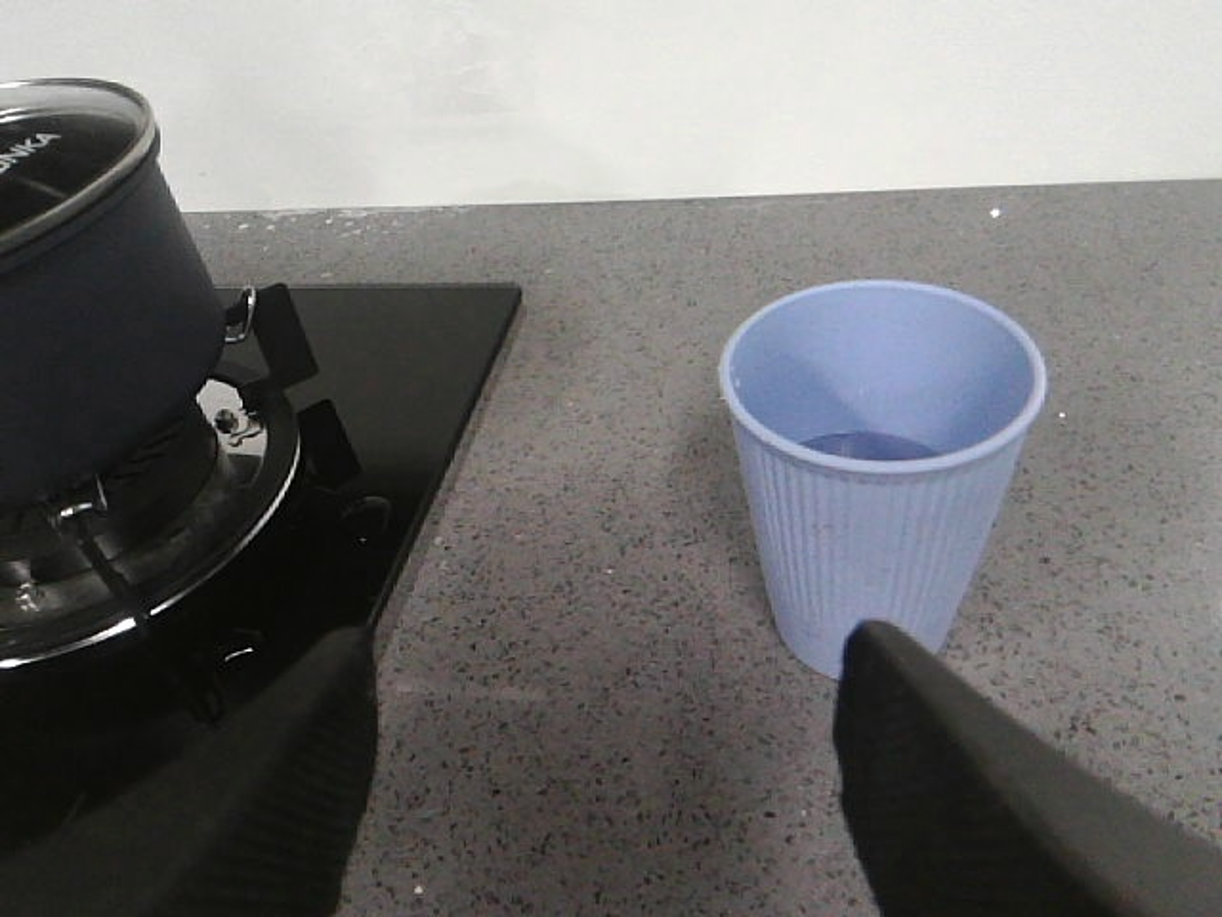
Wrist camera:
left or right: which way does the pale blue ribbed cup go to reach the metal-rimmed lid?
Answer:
left
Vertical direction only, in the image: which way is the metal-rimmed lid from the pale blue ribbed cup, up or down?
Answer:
up
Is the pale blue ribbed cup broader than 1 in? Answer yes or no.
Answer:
yes
